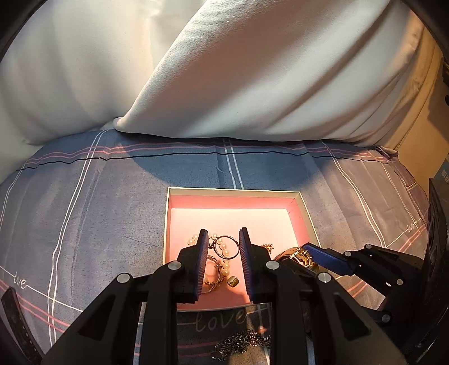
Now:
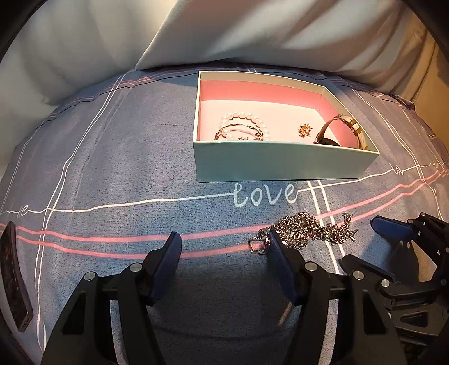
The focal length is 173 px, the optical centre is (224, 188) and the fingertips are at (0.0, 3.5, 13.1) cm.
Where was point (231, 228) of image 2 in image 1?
[193, 344]
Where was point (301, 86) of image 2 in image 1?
[273, 195]
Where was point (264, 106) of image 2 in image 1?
[232, 214]
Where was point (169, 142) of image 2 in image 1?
[143, 267]
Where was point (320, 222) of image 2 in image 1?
[261, 334]
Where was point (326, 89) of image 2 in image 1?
[300, 193]
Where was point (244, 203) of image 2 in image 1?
[202, 329]
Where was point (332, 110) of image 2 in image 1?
[300, 219]
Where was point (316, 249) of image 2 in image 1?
[254, 352]
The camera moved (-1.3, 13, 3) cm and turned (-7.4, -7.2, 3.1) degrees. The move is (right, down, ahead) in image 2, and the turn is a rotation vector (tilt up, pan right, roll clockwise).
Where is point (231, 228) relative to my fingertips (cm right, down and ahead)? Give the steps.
Same point in image 1: (193, 344)
Lens distortion: too large to triangulate
Depth by eye ≈ 13.0 cm
Right of the camera = (x - centre x) * depth / focal length = (231 - 224) * 13.0 / 173 = 0.5 cm
Down from the camera = (y - centre y) * depth / focal length = (228 - 188) * 13.0 / 173 = 3.0 cm
Offset = (right, down, depth) - fingertips = (0.5, 3.0, 13.0) - (0.0, 3.5, 13.1) = (0.5, -0.5, -0.1) cm
Would closing now pinch that exact spot? yes
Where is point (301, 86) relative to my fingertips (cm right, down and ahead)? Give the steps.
Same point in image 1: (273, 195)
Lens distortion: too large to triangulate
Depth by eye ≈ 21.1 cm
Right of the camera ≈ 11.8 cm
Down from the camera ≈ -15.7 cm
Offset = (right, down, depth) - fingertips = (11.8, -15.7, 21.1) - (0.0, 3.5, 13.1) = (11.8, -19.2, 8.0) cm
Would closing now pinch that exact spot? no
